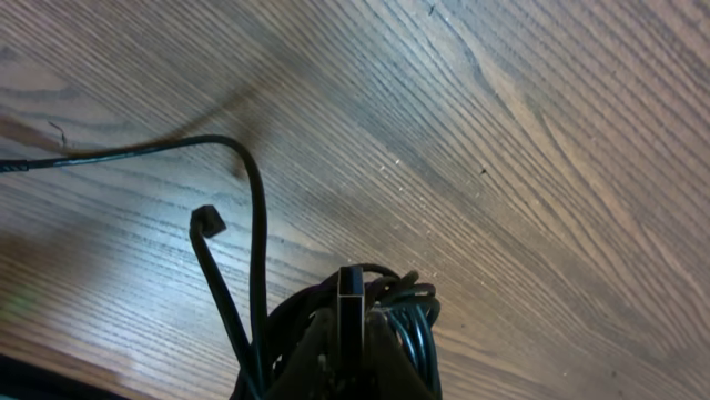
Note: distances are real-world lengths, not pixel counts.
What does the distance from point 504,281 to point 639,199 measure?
0.393ft

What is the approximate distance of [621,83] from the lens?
9.21 inches

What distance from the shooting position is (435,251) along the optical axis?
27.0 centimetres

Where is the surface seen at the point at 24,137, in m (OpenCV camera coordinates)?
(-0.188, -0.036, 0.203)

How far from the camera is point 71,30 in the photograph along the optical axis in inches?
7.28

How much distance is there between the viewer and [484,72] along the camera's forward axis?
0.220 metres

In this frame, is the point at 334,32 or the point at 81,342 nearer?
the point at 334,32

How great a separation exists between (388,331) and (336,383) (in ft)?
0.052

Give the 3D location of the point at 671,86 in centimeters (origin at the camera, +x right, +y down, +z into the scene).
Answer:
(21.1, -7.7, 23.9)

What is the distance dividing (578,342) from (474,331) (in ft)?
0.360

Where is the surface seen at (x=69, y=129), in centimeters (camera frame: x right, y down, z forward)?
(-16.4, -4.1, 20.4)

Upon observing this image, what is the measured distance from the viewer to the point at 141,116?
8.10 inches

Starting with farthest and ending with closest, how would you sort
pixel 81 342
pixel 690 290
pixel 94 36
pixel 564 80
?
1. pixel 690 290
2. pixel 81 342
3. pixel 564 80
4. pixel 94 36

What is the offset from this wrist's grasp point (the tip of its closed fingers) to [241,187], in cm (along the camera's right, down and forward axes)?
(-7.3, -4.2, 13.5)

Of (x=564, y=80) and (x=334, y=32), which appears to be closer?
(x=334, y=32)

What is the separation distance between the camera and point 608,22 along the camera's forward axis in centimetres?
21.7

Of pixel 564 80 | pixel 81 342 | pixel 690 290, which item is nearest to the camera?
pixel 564 80

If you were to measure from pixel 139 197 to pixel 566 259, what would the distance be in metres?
0.317

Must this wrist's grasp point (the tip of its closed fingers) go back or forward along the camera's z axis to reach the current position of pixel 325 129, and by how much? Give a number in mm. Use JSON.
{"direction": "forward", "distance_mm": 127}

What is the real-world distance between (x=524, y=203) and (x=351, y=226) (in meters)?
0.128

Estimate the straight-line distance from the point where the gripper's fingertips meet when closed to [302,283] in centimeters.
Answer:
17.8

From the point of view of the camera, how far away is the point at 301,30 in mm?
199

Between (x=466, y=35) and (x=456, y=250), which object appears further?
(x=456, y=250)

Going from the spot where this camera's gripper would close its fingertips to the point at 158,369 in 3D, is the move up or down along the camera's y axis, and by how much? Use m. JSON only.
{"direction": "down", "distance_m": 0.100}

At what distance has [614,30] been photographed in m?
0.219

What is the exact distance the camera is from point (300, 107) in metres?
0.215
